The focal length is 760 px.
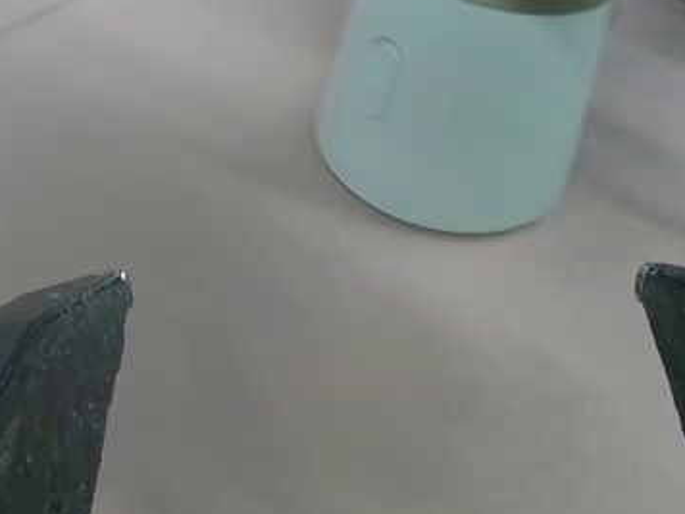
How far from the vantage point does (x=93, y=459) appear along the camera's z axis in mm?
88

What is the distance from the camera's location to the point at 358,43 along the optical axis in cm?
21.5

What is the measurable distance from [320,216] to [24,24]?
0.451ft

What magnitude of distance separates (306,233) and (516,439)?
3.25 inches

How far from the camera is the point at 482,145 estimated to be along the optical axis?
21.2 cm

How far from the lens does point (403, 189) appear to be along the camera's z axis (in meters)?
0.223

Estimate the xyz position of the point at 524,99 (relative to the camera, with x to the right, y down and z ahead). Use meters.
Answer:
(0.050, -0.043, 0.205)

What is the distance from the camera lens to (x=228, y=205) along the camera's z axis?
0.223 m

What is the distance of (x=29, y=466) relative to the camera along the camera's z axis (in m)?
0.070

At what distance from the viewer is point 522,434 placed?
18.0 cm

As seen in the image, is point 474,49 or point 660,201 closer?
point 474,49

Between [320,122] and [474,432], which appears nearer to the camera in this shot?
[474,432]

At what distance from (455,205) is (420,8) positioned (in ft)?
0.189

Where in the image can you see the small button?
(389, 81)

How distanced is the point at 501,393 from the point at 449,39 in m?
0.091

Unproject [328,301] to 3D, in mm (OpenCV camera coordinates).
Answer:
(-4, 11, 203)

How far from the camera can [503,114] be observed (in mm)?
207
